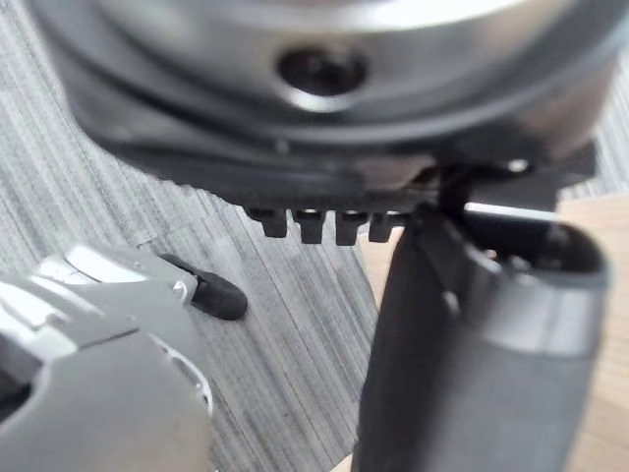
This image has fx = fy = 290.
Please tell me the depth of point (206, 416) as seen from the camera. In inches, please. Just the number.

5.3

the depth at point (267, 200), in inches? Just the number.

3.3

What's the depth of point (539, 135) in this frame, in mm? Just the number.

50

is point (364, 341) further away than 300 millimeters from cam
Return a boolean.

true

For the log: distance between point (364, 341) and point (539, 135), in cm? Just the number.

71.2

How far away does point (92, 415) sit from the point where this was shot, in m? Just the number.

0.086

